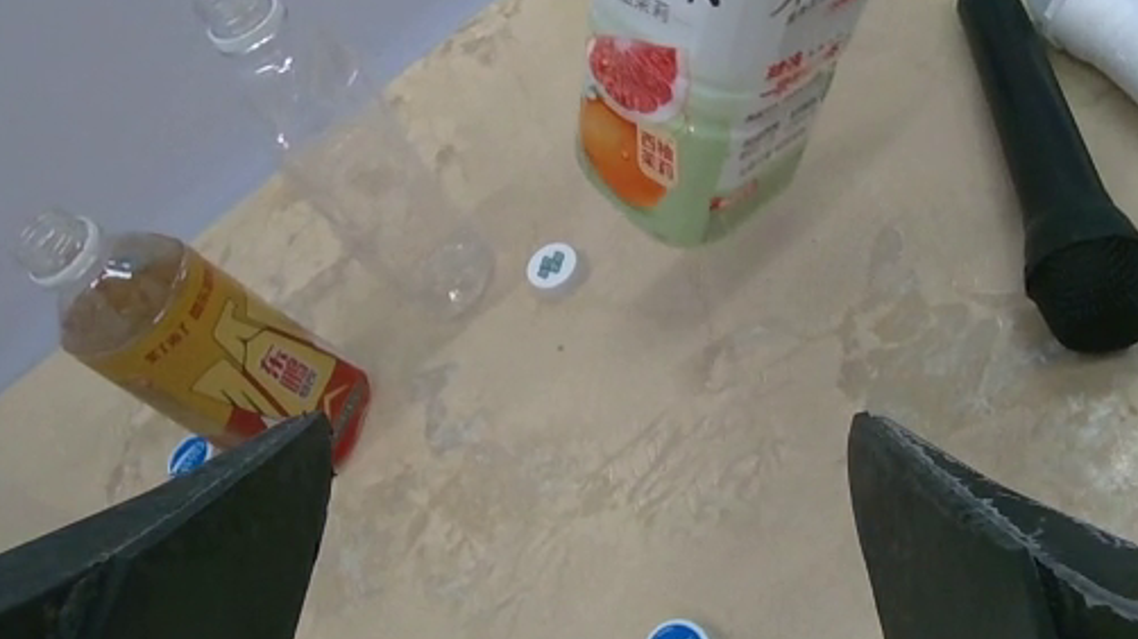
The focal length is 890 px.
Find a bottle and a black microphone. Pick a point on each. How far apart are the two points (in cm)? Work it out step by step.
Bottle: at (150, 313), depth: about 35.8 cm
Black microphone: at (1091, 284), depth: about 33.7 cm
Gap across the image: about 37.3 cm
Depth gap = 35.8 - 33.7 = 2.1 cm
Distance = sqrt(gap across the image^2 + depth gap^2) = sqrt(37.3^2 + 2.1^2) = 37.4 cm
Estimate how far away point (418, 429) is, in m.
0.458
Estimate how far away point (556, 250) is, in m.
0.479
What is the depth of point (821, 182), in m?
0.458
